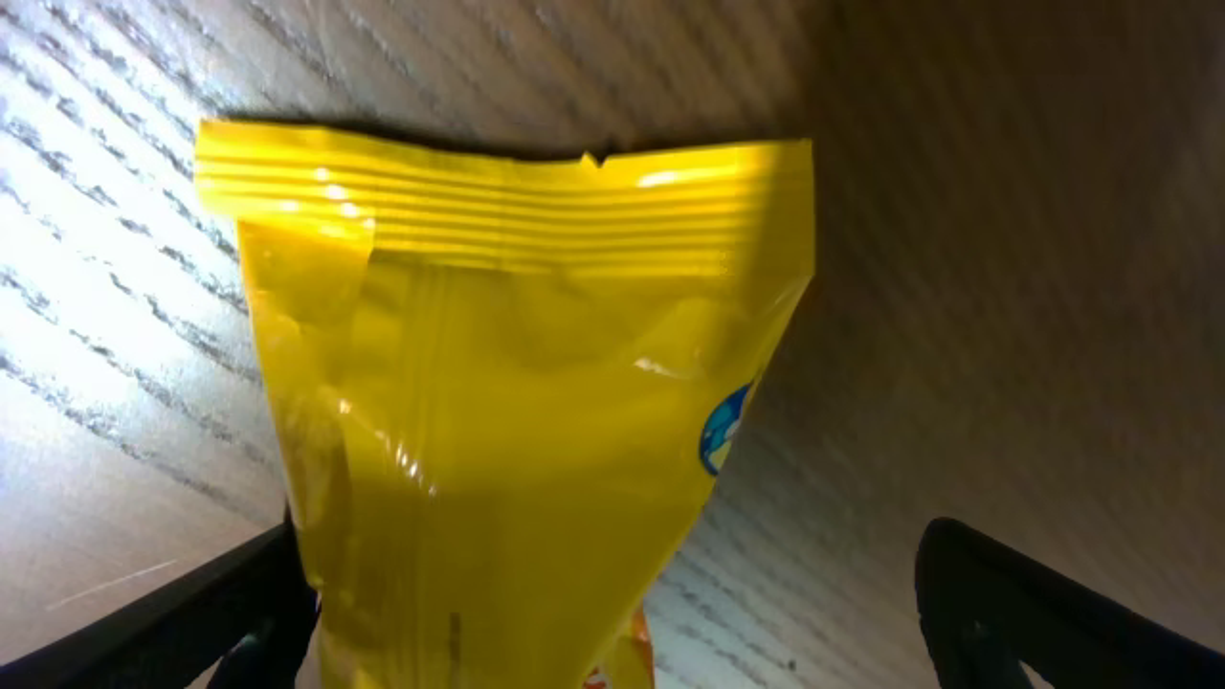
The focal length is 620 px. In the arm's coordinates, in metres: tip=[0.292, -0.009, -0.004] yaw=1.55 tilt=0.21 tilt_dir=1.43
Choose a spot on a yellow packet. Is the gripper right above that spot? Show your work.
Yellow packet: at (521, 314)
Spot straight below the gripper: (593, 524)
Offset right in the picture ≈ -0.011 m
Offset up in the picture ≈ 0.044 m
Picture right, in the arm's axes = (cos(yaw), sin(yaw)) = (cos(1.55), sin(1.55)) = (0.021, 1.000)
Picture up, in the arm's axes = (-sin(yaw), cos(yaw)) = (-1.000, 0.021)
Move = offset right * picture right + offset up * picture up = -0.011 * (0.021, 1.000) + 0.044 * (-1.000, 0.021) = (-0.044, -0.010) m
Target = tip + move = (0.292, -0.009) + (-0.044, -0.010) = (0.248, -0.019) m
Length of the move = sqrt((-0.044)^2 + (-0.010)^2) = 0.045 m
Lined up (within 0.02 m)? 0.045 >= 0.02, so no
